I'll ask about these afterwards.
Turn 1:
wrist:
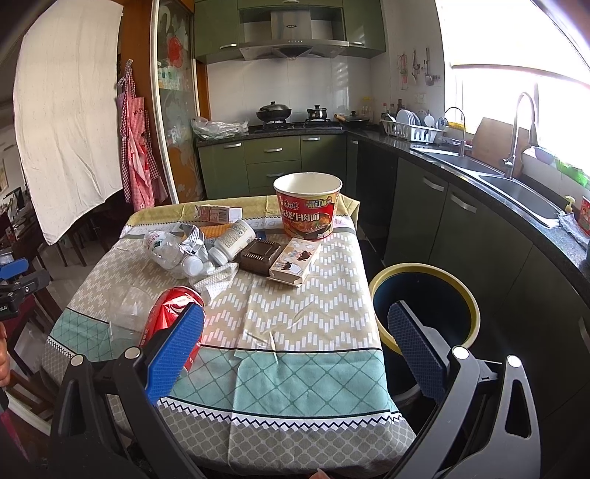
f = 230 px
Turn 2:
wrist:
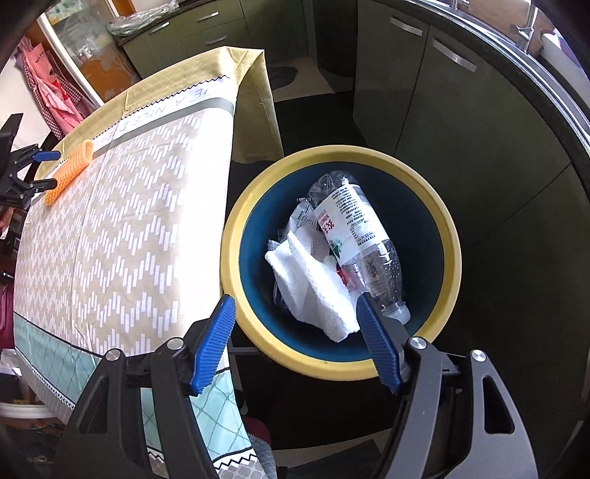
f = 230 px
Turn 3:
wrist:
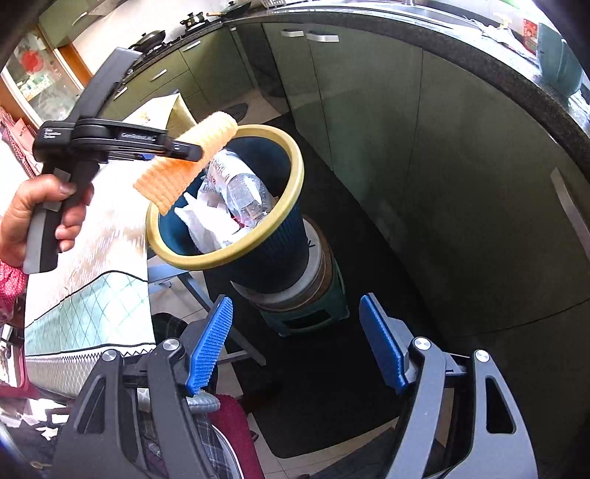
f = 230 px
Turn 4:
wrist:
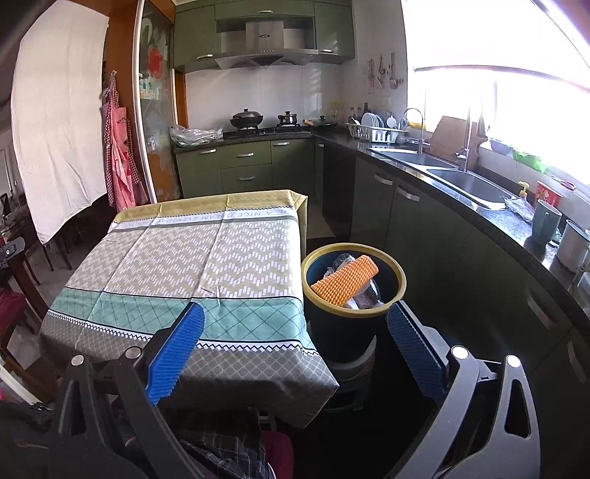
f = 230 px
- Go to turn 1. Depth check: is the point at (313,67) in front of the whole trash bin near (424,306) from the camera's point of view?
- No.
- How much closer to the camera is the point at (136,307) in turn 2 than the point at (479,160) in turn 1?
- 701 millimetres.
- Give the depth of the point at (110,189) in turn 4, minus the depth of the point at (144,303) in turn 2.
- 1011 millimetres.
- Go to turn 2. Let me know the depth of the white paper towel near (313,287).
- 222 millimetres.
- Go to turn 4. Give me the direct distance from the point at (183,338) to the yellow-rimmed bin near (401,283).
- 442 millimetres.
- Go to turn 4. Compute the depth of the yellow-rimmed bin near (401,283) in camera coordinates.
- 431 millimetres.
